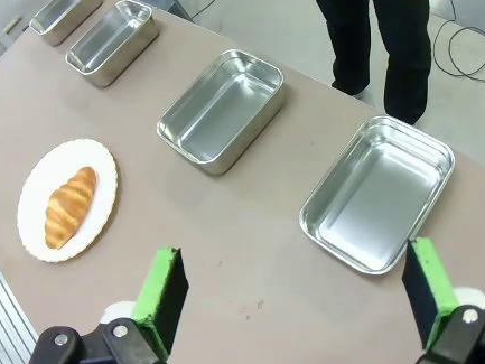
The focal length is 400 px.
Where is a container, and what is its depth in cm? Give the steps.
Location: (371, 202)
Edges: (336, 255), (417, 130)
Apparent size = √((417 - 336)² + (255 - 130)²) = 149 px
True size ≈ 18.5 cm
Depth = focal length × true size / apparent size = 400 × 18.5 / 149 = 49.7 cm
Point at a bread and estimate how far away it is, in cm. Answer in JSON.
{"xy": [70, 202], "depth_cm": 56.8}
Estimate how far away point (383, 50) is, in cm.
176.9
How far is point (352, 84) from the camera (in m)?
1.601
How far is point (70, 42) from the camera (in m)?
0.853
